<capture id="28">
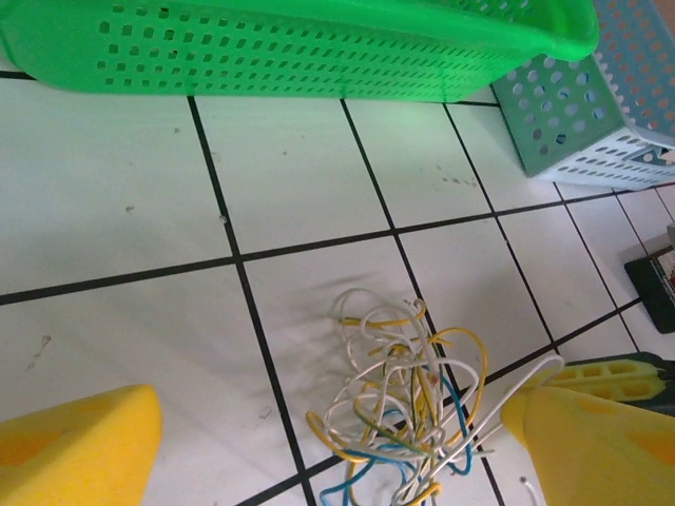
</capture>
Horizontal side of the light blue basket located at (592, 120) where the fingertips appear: left
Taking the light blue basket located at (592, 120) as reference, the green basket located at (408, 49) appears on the left side in the photo.
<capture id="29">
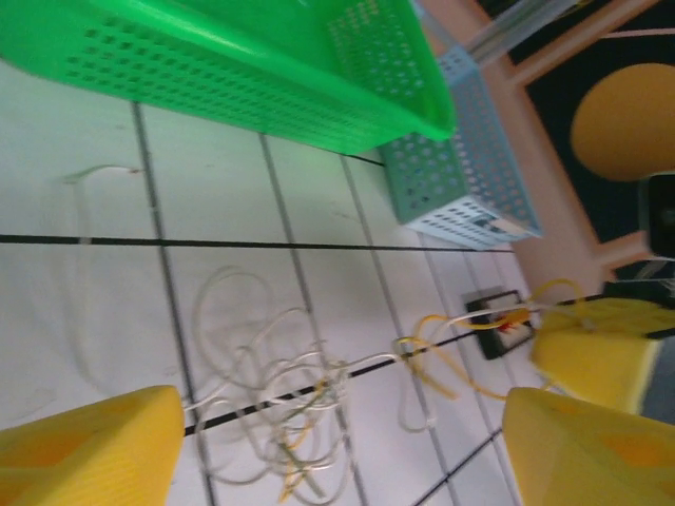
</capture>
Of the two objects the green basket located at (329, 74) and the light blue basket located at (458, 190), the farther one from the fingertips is the light blue basket.
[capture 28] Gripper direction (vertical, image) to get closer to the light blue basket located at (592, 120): up.
